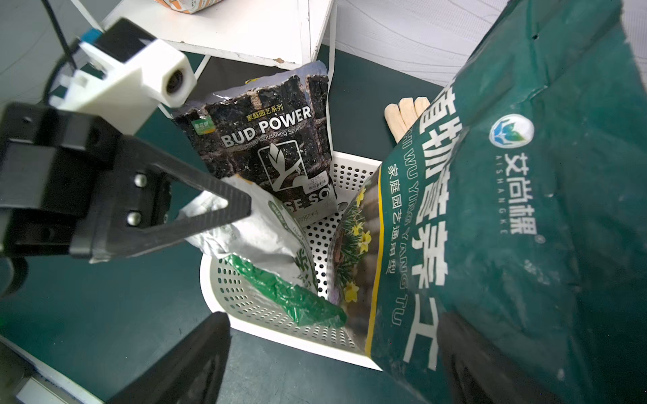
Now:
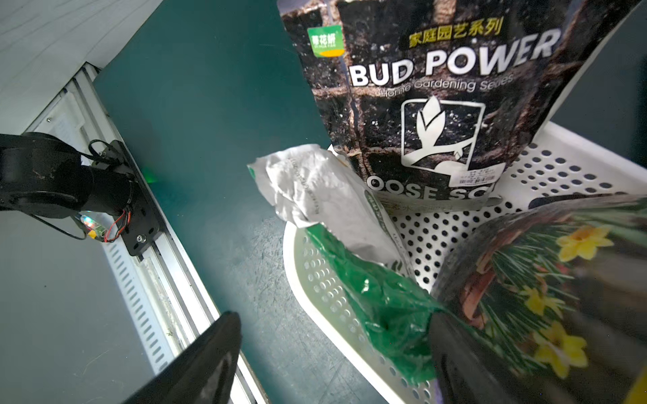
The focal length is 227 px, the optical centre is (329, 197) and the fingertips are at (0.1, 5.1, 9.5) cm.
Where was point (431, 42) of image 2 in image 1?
[258, 118]
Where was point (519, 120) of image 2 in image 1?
[319, 147]
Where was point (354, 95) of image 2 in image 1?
[228, 153]
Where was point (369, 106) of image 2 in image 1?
[240, 157]
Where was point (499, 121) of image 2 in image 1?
[308, 148]
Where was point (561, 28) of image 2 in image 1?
[308, 106]
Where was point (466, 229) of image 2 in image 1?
[335, 229]
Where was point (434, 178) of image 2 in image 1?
[295, 192]
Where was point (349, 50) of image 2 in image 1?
[218, 127]
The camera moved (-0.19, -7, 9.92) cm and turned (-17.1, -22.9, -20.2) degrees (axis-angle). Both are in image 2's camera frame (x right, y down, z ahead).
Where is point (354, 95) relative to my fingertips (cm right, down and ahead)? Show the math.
Match in image 1: (228, 153)
Lens distortion: small, but non-square pixels can throw off triangulation
Depth: about 15.7 cm
Right of the camera: about 1.7 cm
Down from the camera: about -6.6 cm
From the fingertips = (right, down, depth) - fingertips = (1.7, -6.6, 15.7) - (0.1, 5.1, 9.5) = (1.6, -11.7, 6.2) cm
If I closed now, would that point be between the fingertips? no
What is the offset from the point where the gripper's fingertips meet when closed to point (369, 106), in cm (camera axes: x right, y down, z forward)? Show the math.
Match in image 1: (240, 157)
Lens distortion: small, but non-square pixels can throw off triangulation
Depth: about 16.0 cm
Right of the camera: about 2.8 cm
Down from the camera: about -6.0 cm
From the fingertips = (right, down, depth) - fingertips = (2.8, -6.0, 16.0) - (0.1, 5.1, 9.5) = (2.7, -11.1, 6.5) cm
If I closed now, would that point be between the fingertips? no
